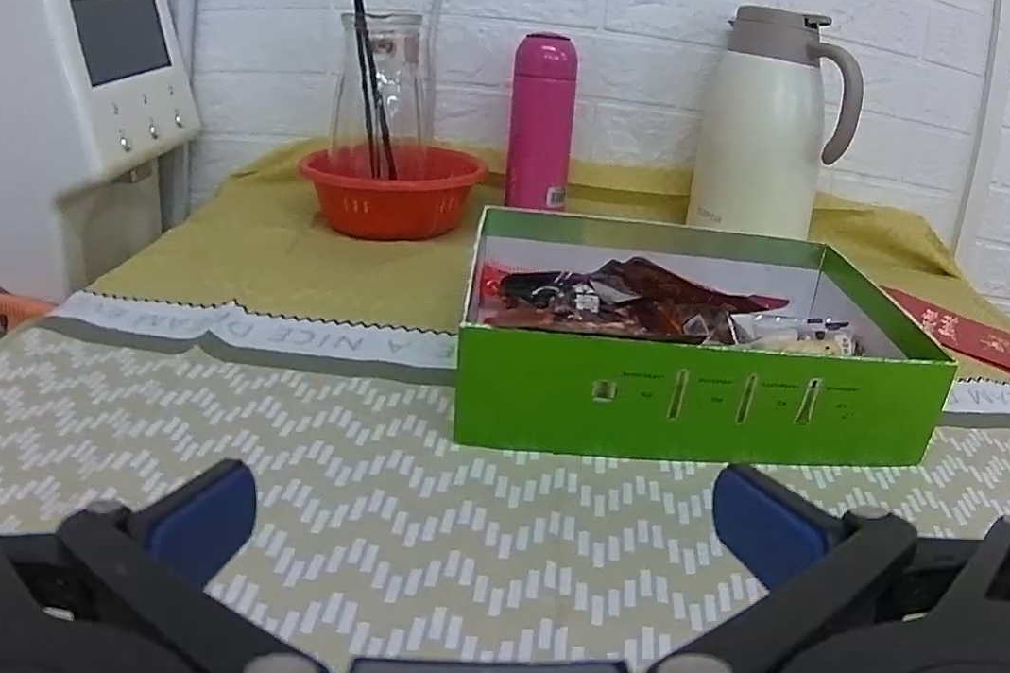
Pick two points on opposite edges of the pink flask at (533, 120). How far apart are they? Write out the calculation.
Real size ~ 6.1 cm
Edges: (510, 119), (572, 124)
Size in pixels = sqrt((572 - 510)**2 + (124 - 119)**2) = 62 px
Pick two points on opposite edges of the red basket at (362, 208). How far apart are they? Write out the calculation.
Real size ~ 14.0 cm
Edges: (318, 197), (470, 190)
Size in pixels = sqrt((470 - 318)**2 + (197 - 190)**2) = 152 px
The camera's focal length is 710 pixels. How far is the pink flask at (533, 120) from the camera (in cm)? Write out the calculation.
Distance = focal length * real size / size in pixels = 710 * 6.1 / 62 = 69.9 cm
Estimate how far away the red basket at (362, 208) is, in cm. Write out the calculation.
Distance = focal length * real size / size in pixels = 710 * 14.0 / 152 = 65.4 cm
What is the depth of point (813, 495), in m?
0.328
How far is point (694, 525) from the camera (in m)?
0.306
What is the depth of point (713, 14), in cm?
68.6
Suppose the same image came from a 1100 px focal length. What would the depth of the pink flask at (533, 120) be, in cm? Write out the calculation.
Distance = focal length * real size / size in pixels = 1100 * 6.1 / 62 = 108.2 cm
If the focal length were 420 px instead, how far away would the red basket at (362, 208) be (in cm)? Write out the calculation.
Distance = focal length * real size / size in pixels = 420 * 14.0 / 152 = 38.7 cm
